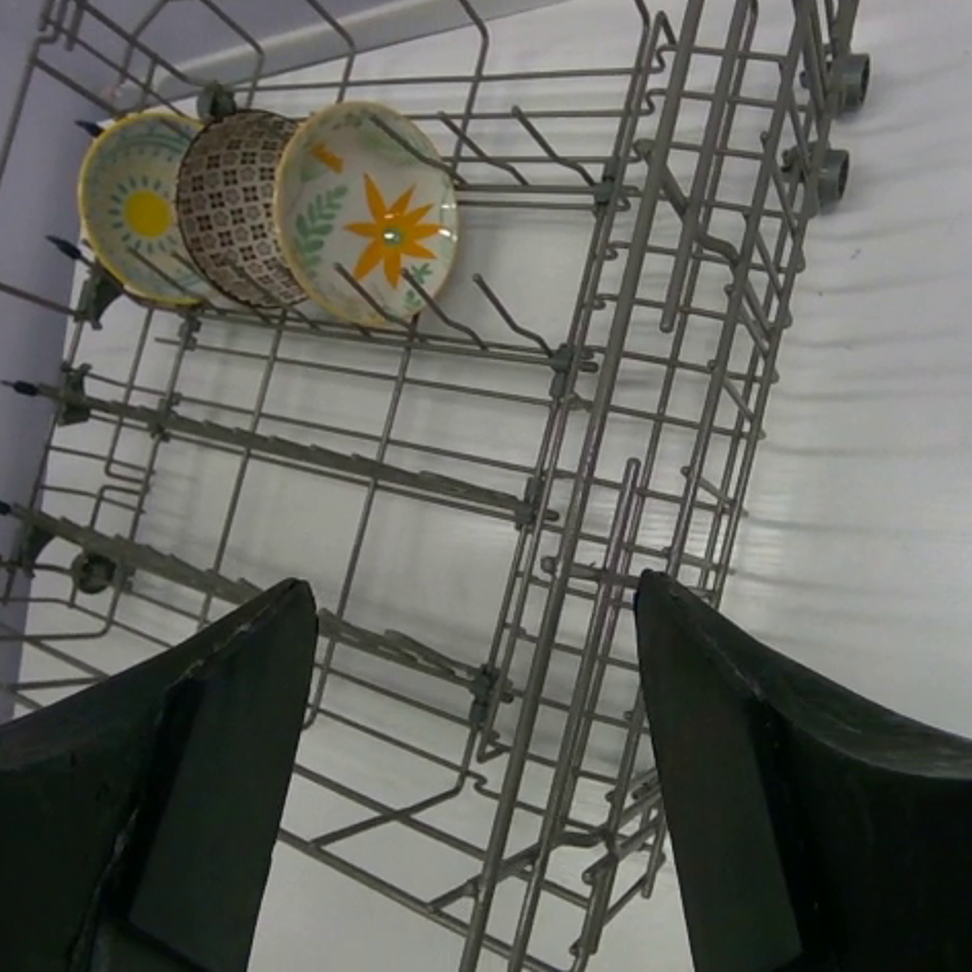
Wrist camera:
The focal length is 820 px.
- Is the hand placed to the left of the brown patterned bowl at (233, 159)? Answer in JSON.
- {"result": false}
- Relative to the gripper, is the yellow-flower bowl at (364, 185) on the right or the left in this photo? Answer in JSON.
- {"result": "left"}
